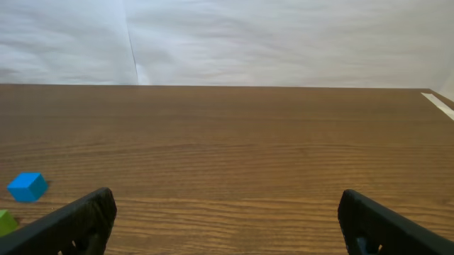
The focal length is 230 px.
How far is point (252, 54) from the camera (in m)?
0.589
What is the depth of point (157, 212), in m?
0.295
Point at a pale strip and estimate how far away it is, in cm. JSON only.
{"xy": [439, 105], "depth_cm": 56.2}
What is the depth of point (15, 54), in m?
0.595
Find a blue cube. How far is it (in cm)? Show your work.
Location: (28, 185)
Edge pixels: (18, 175), (38, 199)
Span in pixels = sqrt((38 - 18)^2 + (199 - 175)^2) = 31 px
Real span: about 4.3 cm
Distance = focal length * real span / span in pixels = 230 * 4.3 / 31 = 31.9 cm
